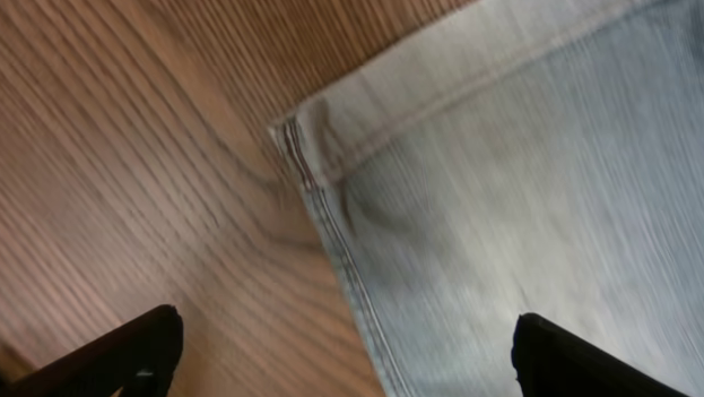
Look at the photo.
sensor-to-spot at pixel (x=611, y=192) distance: 18.2 centimeters
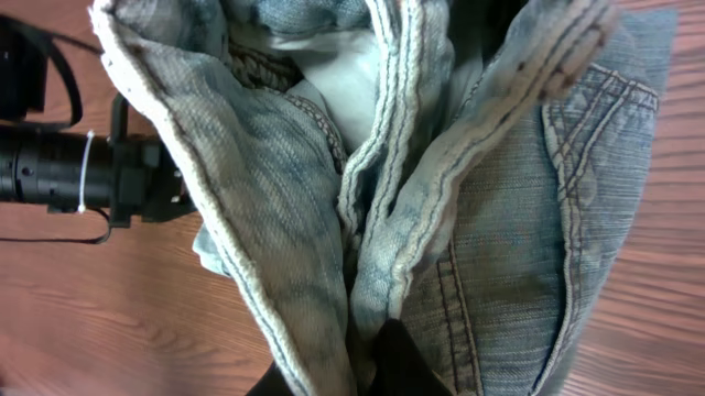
sensor-to-spot at pixel (x=599, y=315) distance: 22.8 centimeters
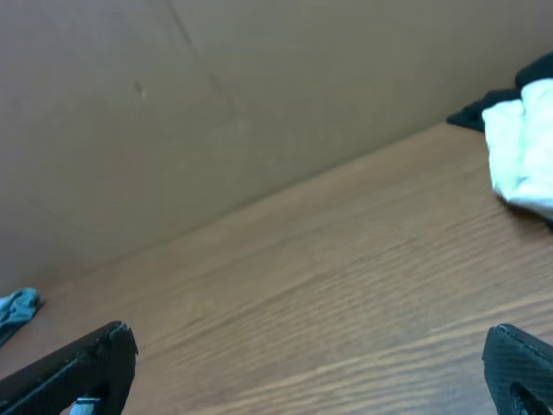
sensor-to-spot at pixel (x=333, y=78) distance: 56.0 centimeters
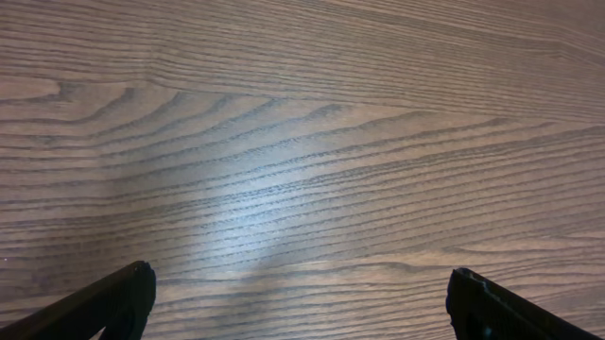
sensor-to-spot at pixel (x=211, y=297) distance: 18.9 centimeters
